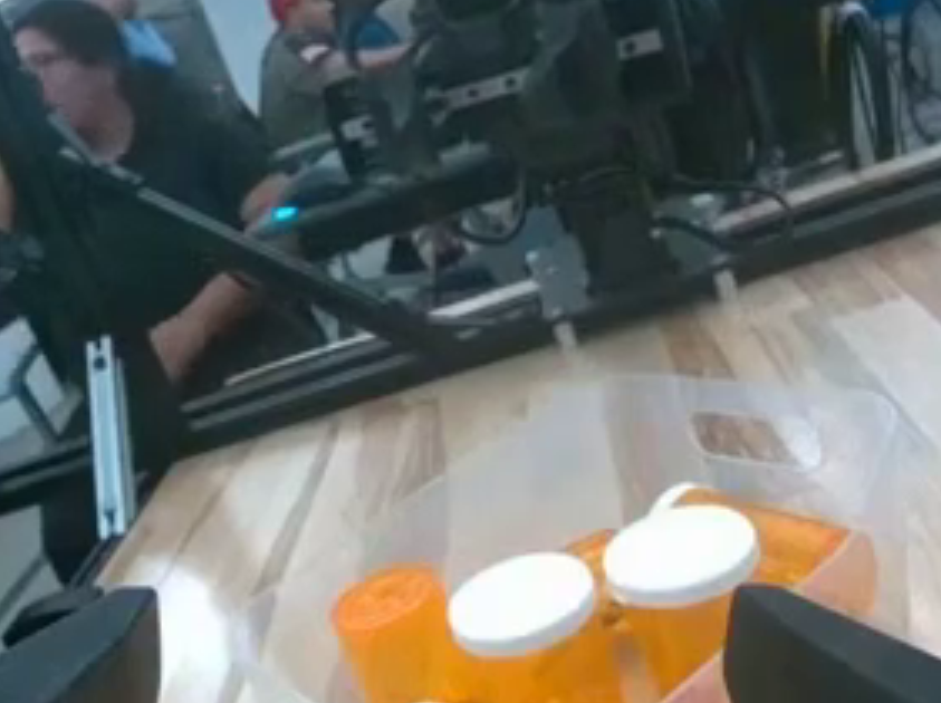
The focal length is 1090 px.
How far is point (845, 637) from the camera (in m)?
0.091
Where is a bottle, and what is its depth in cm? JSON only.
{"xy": [684, 554], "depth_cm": 31.2}
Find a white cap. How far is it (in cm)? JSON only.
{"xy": [520, 607], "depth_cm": 31.7}
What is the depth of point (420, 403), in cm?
74.1
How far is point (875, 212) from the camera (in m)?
0.688
